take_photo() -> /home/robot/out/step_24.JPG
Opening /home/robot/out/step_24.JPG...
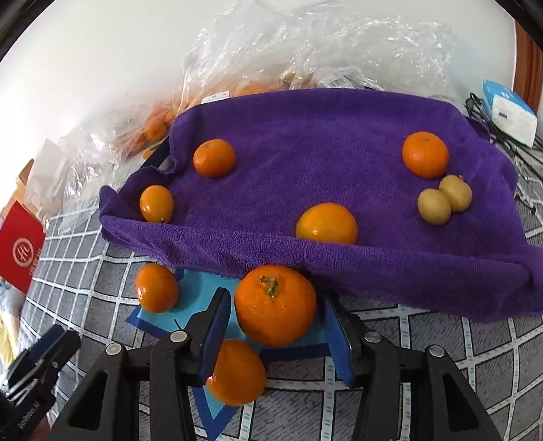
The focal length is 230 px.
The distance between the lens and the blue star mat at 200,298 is 14 cm.
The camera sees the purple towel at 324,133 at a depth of 21 cm.
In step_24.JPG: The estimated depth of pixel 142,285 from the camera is 12 cm.
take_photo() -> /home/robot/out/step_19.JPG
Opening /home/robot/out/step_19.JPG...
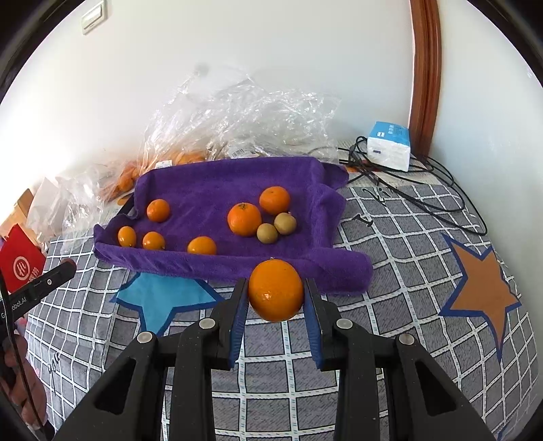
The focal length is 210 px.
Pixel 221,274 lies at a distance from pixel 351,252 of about 13 cm.
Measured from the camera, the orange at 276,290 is 10 cm away.
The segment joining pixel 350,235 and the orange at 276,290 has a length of 18 cm.
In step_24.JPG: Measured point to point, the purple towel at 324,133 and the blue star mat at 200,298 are 19 cm apart.
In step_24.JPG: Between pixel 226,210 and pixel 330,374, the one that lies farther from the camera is pixel 226,210.
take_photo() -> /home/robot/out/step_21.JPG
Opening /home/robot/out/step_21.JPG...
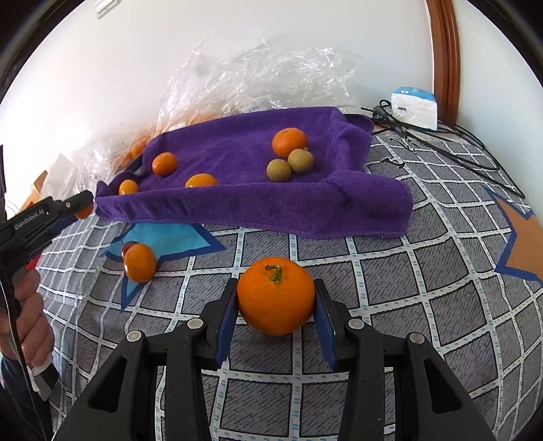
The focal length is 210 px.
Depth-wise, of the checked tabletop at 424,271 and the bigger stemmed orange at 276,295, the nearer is the bigger stemmed orange.
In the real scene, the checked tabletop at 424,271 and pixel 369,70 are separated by 46 cm, point to point.
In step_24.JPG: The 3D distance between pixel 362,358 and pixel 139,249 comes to 18 cm.
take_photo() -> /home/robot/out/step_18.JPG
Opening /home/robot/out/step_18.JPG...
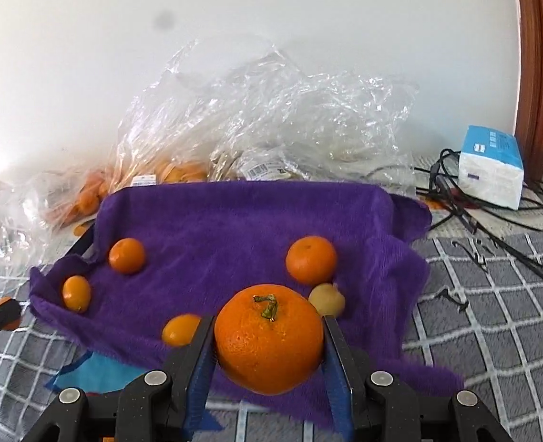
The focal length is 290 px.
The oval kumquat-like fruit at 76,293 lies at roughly 23 cm from the camera.
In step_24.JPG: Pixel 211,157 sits 19 cm from the camera.
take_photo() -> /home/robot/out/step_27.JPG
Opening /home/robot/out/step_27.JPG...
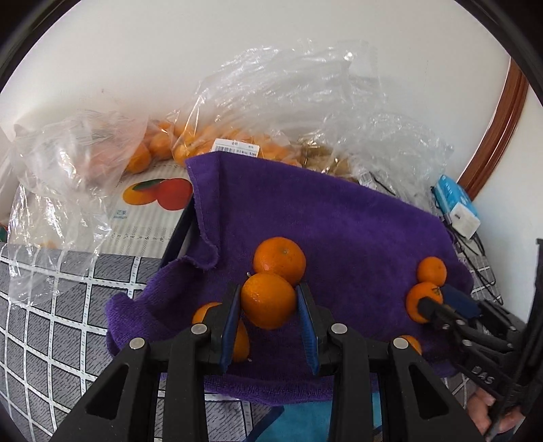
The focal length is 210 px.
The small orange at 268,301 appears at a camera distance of 10 cm.
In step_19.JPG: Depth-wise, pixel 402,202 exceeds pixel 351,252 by 10 cm.
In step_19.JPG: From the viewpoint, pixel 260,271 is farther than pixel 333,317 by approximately 3 cm.
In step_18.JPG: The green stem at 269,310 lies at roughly 10 cm from the camera.
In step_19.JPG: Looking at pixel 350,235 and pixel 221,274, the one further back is pixel 350,235.
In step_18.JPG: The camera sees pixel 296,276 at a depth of 23 cm.
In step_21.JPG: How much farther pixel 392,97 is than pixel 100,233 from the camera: 5 cm.
